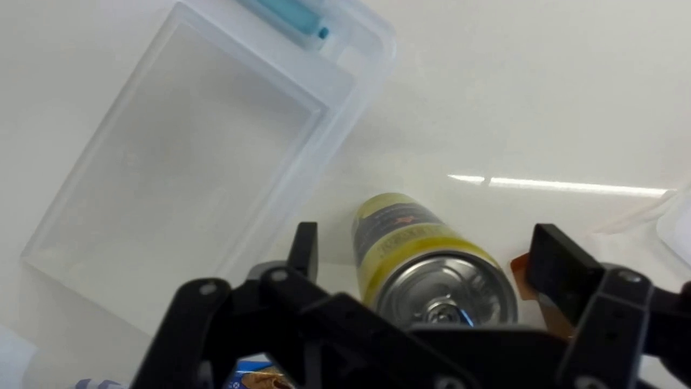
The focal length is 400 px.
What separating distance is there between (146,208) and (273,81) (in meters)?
0.125

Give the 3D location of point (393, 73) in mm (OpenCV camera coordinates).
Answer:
(31, -84, 271)

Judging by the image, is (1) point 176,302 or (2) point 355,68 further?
(2) point 355,68

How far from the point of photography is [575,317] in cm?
12.9

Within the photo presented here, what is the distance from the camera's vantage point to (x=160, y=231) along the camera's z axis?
0.919 ft

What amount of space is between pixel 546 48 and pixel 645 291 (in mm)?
215

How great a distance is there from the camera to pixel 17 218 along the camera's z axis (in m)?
0.276

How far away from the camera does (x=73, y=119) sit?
26.8 cm

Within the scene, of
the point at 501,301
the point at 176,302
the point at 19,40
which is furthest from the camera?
the point at 19,40

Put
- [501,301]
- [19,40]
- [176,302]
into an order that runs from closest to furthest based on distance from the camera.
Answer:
[176,302] < [501,301] < [19,40]

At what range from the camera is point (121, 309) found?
28.7cm

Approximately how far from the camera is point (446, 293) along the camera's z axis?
14.2 centimetres

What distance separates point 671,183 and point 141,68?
1.251 ft

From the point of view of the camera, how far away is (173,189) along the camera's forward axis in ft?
0.908

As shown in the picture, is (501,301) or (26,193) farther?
(26,193)

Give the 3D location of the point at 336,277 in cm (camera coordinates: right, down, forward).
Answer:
(-0.9, 5.9, 28.9)

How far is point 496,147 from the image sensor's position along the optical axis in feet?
0.919

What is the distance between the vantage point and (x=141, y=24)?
10.30 inches

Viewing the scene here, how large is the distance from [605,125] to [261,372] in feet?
0.992

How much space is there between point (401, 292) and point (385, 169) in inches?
5.80

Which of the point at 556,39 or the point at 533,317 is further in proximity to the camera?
the point at 533,317

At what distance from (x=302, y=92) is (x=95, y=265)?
19.1 centimetres

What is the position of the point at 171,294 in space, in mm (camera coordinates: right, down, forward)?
(-128, 71, 287)
